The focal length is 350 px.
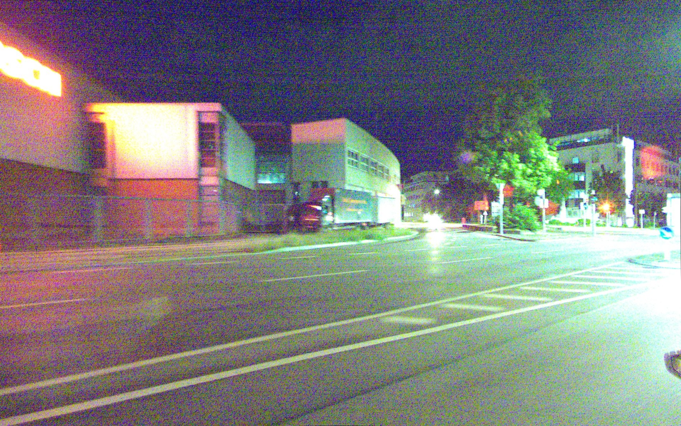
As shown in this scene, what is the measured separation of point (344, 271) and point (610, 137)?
88299mm

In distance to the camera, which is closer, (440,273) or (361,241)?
(440,273)

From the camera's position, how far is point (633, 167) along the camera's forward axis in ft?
258

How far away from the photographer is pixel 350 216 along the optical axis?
31.7m

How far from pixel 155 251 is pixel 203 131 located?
2095 centimetres

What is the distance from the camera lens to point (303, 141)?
39.0 meters

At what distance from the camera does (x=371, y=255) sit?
495 inches

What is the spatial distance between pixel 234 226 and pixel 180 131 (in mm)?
7889

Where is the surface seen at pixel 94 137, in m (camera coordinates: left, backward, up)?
(18.38, -25.82, 5.54)

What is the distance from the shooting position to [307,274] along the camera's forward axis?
330 inches

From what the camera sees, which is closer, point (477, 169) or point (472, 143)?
point (477, 169)

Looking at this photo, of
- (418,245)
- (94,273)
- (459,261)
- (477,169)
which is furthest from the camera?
(477,169)

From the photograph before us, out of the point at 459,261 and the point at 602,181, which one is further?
the point at 602,181

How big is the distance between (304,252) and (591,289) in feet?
29.6

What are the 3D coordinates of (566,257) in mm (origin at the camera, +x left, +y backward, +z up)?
(-7916, -12372, -1423)

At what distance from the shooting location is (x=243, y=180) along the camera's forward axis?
34.6 meters

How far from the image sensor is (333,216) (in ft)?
95.8

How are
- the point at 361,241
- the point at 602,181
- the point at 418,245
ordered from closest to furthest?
1. the point at 418,245
2. the point at 361,241
3. the point at 602,181

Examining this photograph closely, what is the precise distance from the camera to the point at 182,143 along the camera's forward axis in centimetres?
2622

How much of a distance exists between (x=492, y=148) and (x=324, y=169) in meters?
17.1

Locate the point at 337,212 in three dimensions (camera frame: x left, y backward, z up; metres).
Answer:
(0.45, -29.76, 0.23)

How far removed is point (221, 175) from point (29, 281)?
21.6m

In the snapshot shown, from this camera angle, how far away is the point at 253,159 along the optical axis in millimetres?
39624
